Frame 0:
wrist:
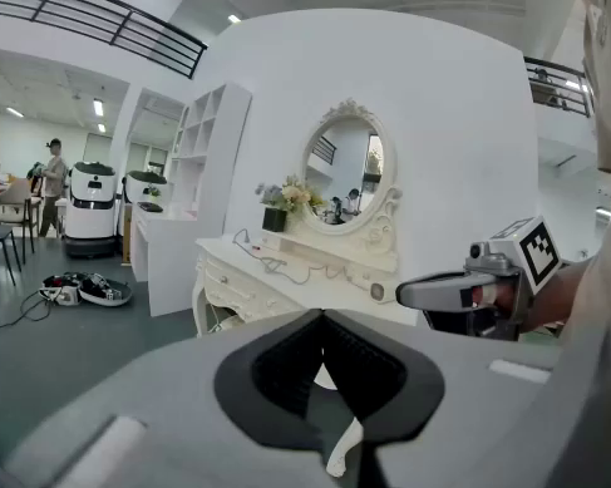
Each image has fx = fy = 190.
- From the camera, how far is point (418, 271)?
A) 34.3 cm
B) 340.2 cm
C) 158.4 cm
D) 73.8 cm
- D) 73.8 cm
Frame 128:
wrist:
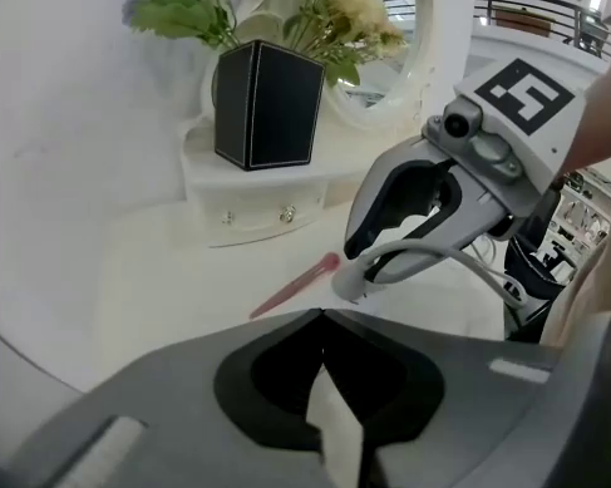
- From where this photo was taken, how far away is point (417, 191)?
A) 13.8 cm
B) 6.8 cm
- A) 13.8 cm
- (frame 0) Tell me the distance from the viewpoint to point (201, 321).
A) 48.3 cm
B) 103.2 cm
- B) 103.2 cm
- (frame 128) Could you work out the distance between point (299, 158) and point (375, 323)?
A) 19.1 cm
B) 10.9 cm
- A) 19.1 cm
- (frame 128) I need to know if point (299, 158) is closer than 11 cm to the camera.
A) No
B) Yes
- A) No
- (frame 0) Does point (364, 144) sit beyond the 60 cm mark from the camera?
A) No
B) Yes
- B) Yes
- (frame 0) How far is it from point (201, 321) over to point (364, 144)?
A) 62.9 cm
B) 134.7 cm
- B) 134.7 cm
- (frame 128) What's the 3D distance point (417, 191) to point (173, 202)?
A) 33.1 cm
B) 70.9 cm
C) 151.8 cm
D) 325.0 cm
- A) 33.1 cm
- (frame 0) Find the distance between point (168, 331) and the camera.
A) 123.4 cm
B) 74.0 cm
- A) 123.4 cm
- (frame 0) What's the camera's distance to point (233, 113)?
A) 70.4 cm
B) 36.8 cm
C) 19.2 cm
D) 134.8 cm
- D) 134.8 cm
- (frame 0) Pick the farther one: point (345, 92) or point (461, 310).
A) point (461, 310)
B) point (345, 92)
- B) point (345, 92)
